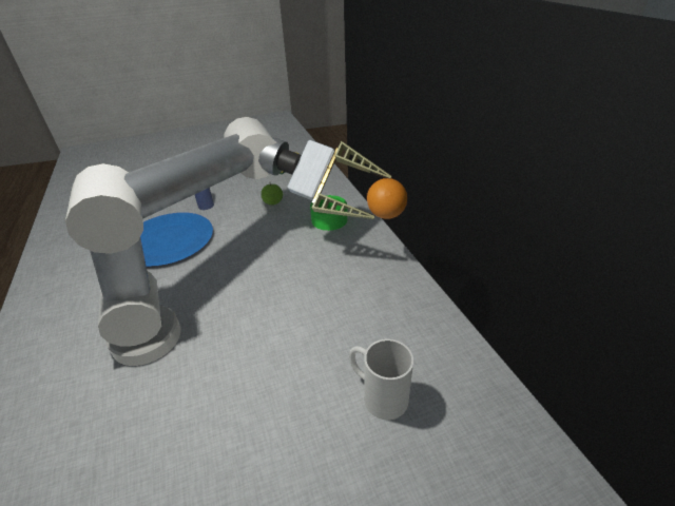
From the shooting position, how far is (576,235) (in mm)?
842

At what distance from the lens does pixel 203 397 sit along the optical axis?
0.69 m

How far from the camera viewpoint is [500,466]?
22.87 inches

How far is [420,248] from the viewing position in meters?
1.53

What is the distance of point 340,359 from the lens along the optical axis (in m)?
0.73

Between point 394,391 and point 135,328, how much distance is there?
17.64 inches

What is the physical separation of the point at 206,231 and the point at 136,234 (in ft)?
1.46

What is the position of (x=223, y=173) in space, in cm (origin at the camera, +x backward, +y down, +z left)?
(-76.1, -14.8, 21.3)

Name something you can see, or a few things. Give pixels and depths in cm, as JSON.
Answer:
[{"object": "plate", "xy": [174, 237], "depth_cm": 104.5}, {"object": "mug", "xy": [381, 390], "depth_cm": 59.6}]

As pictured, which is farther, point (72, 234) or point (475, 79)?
point (475, 79)

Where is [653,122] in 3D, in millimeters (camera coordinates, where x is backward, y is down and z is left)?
(-647, -206, -500)

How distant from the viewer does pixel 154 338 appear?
74.4 cm

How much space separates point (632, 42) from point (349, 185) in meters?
0.74

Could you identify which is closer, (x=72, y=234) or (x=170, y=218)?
(x=72, y=234)

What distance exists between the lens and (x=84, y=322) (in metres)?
0.83

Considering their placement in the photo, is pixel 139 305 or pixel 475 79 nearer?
pixel 139 305

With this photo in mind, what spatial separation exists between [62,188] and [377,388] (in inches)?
48.05

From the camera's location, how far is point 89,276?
37.14 inches
